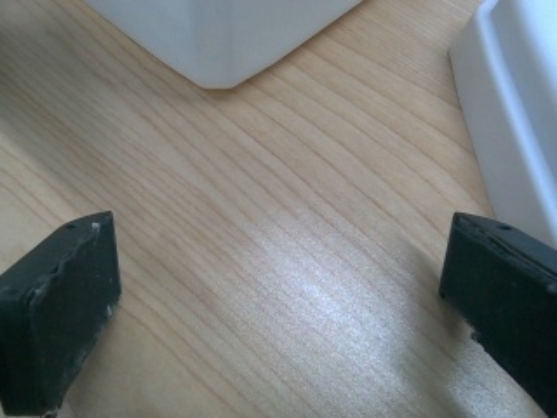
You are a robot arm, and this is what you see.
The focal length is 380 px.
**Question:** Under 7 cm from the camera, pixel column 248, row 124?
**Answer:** no

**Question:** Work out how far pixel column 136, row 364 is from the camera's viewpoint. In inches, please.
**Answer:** 3.5 in from the camera.

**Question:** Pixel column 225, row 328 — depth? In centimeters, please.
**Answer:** Looks like 9.6 cm.

